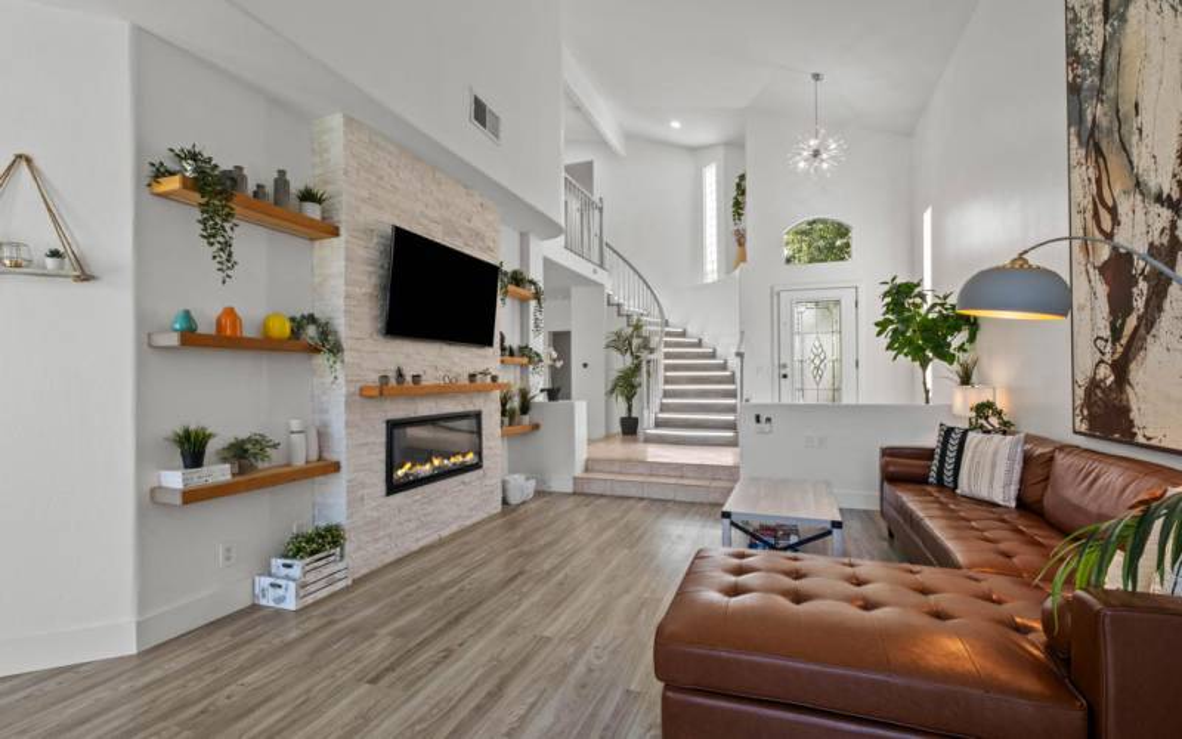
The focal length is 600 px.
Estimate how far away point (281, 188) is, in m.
3.412
